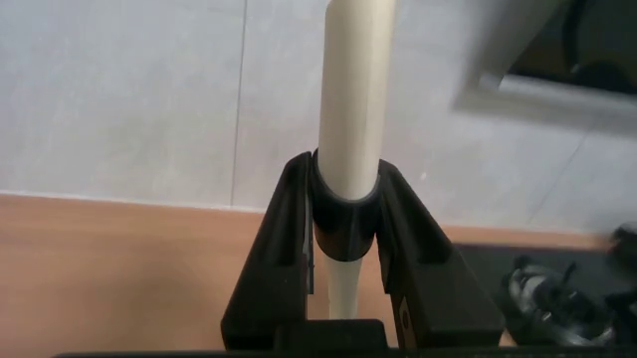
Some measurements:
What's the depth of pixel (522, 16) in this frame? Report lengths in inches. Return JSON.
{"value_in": 20.2}
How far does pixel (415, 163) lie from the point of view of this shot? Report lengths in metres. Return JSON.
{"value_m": 0.640}
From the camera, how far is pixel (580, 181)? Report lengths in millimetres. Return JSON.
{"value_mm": 695}
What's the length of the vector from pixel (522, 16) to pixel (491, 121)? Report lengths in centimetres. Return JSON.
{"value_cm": 17.9}
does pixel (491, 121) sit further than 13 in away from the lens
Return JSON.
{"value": true}
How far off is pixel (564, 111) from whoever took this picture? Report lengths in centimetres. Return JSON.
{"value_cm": 60.8}
